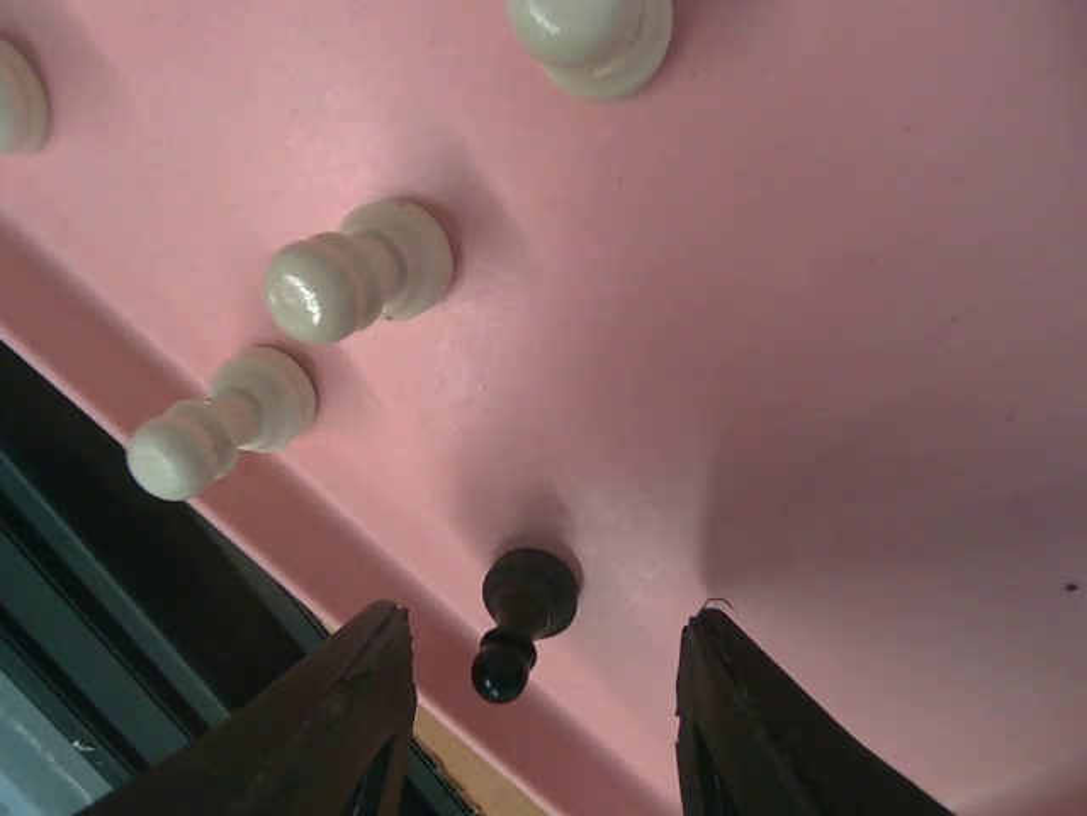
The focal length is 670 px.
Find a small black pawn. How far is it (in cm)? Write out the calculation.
Location: (530, 590)
Edges: (516, 695), (536, 550)
Size in the image = √((536 - 516)² + (695 - 550)²) = 146 px
Real size ≈ 2.3 cm
Distance = focal length · real size / size in the image = 670 · 2.3 / 146 = 10.6 cm
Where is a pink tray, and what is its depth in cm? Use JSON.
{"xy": [753, 349], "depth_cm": 8.8}
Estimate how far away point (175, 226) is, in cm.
10.1
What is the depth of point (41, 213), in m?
0.106
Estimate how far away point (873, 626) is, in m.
0.099
